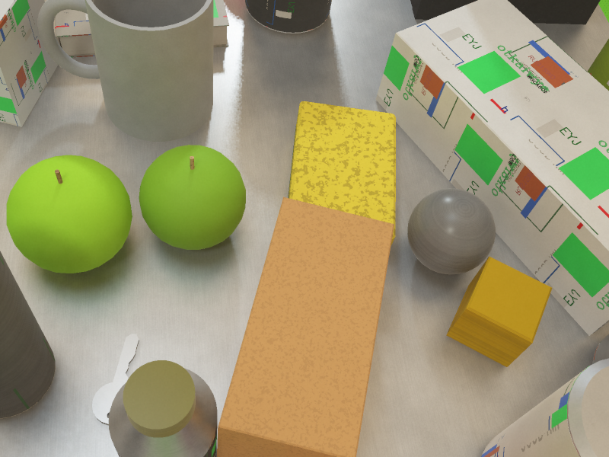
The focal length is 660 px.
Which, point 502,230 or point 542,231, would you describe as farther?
point 502,230

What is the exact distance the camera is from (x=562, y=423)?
288mm

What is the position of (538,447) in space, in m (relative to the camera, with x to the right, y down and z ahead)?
(0.108, 0.101, 0.308)

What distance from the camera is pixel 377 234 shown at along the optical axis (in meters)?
0.373

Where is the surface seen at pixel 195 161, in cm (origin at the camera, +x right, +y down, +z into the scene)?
(-6.6, -4.1, 40.3)

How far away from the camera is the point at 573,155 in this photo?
1.415ft

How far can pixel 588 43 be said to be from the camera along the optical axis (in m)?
0.603

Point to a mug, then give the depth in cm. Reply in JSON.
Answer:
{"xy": [145, 62], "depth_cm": 41.9}

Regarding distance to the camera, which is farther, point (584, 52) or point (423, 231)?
point (584, 52)

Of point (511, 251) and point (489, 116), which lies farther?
point (511, 251)

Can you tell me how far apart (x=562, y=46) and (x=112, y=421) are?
50.2 cm

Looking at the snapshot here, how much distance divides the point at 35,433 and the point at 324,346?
17.1 centimetres

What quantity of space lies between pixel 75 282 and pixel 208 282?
0.082m

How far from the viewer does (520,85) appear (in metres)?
0.460

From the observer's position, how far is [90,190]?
14.98 inches

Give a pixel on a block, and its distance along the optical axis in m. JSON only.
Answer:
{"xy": [500, 312], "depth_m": 0.394}

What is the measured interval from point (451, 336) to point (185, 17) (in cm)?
29.0

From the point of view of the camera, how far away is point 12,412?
1.187 ft

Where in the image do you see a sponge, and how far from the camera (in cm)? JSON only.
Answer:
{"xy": [345, 161], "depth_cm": 45.7}

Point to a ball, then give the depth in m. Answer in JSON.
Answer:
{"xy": [451, 231], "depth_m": 0.411}

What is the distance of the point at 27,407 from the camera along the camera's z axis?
36.7cm
